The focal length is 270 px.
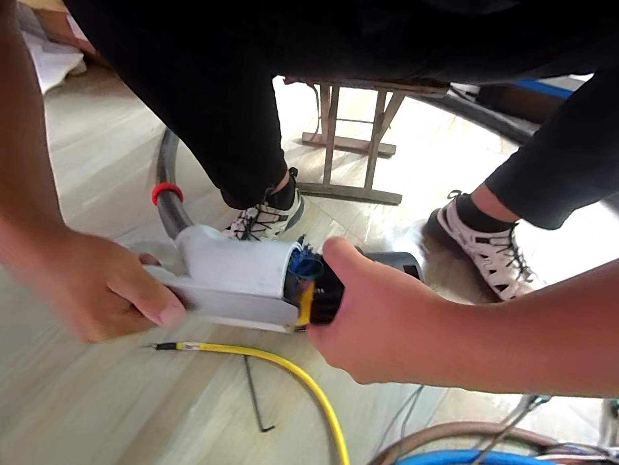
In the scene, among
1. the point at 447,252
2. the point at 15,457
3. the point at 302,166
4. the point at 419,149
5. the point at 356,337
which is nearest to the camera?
the point at 356,337

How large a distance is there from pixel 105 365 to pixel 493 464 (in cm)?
56.1

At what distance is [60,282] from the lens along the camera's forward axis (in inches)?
7.48

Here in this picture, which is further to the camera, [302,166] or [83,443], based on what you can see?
[302,166]

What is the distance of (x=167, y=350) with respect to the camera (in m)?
0.41

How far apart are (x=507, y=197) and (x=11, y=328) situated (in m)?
0.81

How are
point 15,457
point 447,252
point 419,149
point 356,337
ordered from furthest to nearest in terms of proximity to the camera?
point 419,149 > point 447,252 > point 15,457 > point 356,337

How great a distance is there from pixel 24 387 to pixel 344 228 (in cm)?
57.2

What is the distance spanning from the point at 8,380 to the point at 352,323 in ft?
1.68

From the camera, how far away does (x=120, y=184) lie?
0.63 metres

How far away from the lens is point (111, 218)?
1.810 ft

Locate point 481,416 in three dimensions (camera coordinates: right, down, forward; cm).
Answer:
(25.4, 27.2, 39.6)

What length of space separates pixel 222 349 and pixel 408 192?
36.15 inches

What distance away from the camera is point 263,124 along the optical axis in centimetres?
35.1

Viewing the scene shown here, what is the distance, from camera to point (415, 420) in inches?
14.61

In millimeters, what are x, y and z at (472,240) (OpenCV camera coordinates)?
(304, 15, 502)

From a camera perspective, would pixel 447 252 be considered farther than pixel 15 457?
Yes

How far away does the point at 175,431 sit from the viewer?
35.7cm

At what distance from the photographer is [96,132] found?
755 mm

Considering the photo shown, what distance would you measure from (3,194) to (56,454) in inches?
14.09

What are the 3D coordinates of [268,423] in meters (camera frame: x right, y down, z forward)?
(-0.056, 0.261, 0.366)

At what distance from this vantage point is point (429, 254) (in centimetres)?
58.4

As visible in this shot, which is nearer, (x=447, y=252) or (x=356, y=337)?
(x=356, y=337)
